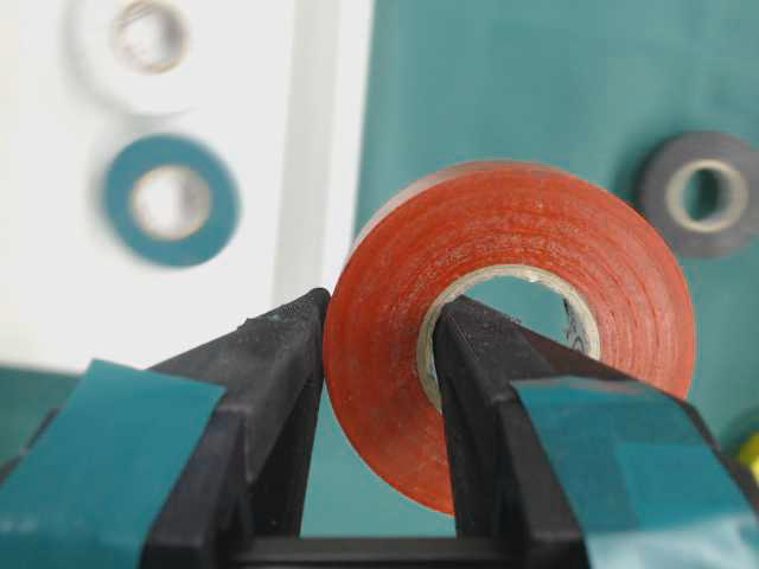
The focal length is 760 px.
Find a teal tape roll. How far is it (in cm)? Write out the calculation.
Location: (159, 151)
Edges: (123, 151), (221, 249)
Span in the image = √((221 - 123)² + (249 - 151)²) = 139 px
Physical span ≈ 7.0 cm
Depth = focal length × physical span / span in the image = 760 × 7.0 / 139 = 38.3 cm
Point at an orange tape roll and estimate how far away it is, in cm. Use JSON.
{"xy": [476, 222], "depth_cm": 13.9}
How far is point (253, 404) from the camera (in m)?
0.091
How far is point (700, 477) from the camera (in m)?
0.074
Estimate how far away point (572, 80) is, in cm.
39.9
